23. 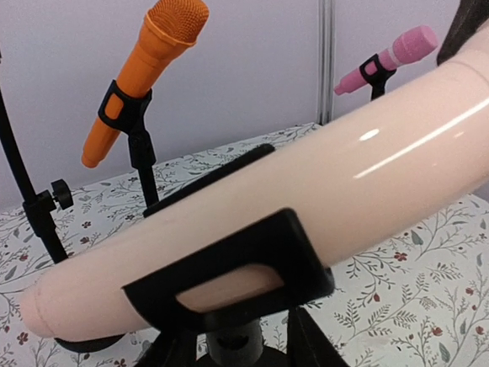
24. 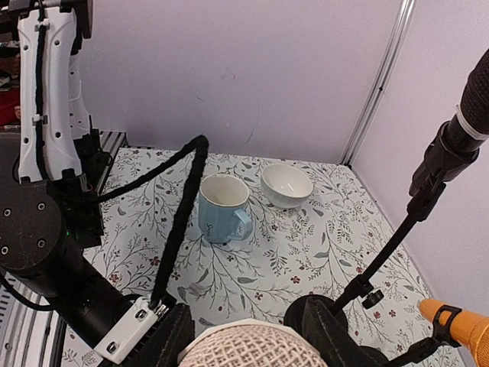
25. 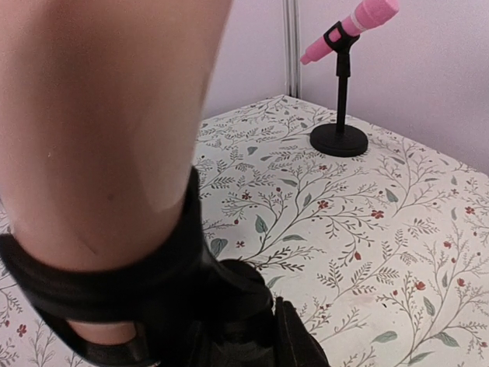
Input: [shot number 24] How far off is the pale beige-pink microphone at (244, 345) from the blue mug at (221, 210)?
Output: approx. 0.329 m
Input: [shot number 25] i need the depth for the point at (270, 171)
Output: approx. 0.416 m
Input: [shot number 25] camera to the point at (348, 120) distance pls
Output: approx. 0.561 m
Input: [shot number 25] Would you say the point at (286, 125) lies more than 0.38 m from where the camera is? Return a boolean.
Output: true
